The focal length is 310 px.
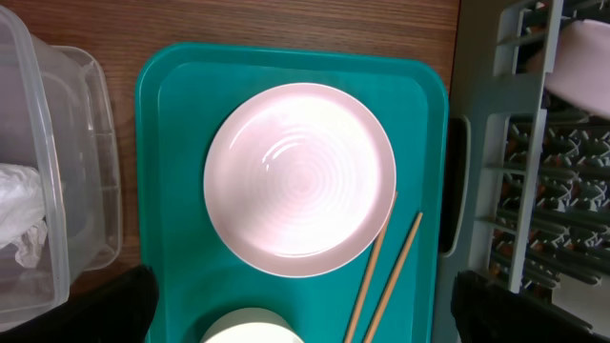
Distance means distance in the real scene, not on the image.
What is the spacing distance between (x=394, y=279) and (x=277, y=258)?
137mm

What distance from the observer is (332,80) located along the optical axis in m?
0.307

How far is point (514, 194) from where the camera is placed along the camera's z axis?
0.288 m

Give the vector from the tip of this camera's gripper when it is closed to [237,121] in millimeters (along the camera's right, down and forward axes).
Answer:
(-61, -80, 185)

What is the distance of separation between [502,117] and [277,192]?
224mm

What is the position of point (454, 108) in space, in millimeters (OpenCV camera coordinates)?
(161, -70, 336)

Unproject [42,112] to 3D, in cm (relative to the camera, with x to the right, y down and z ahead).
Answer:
(-14.5, -3.3, 16.9)

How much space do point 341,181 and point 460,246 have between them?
143 millimetres

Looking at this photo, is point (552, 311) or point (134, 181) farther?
point (552, 311)

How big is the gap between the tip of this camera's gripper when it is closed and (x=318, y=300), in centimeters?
26.0

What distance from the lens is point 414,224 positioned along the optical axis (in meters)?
0.347

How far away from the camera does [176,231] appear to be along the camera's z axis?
11.47 inches

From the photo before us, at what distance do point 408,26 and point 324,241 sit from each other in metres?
0.241

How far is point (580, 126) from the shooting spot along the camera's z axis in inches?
13.93

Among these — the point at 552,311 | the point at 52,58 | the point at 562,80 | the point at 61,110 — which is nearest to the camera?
the point at 52,58

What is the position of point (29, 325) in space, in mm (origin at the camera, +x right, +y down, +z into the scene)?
(-53, 29, 59)

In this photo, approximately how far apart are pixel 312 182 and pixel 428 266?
16.7 cm

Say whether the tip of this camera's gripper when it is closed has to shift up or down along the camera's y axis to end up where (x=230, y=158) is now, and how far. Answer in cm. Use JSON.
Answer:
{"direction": "up", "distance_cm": 4.7}

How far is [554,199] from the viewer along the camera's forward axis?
1.187ft

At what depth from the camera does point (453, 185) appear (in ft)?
1.103

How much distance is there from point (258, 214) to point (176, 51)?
0.162 metres

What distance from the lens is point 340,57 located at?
29.4cm

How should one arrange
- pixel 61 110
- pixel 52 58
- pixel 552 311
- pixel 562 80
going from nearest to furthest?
pixel 52 58 → pixel 61 110 → pixel 562 80 → pixel 552 311

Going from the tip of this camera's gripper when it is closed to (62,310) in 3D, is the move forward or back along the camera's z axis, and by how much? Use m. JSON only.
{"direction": "back", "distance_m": 0.031}

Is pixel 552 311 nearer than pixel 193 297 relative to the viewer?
No

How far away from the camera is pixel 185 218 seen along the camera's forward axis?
29.2cm

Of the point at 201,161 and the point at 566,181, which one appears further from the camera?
the point at 566,181
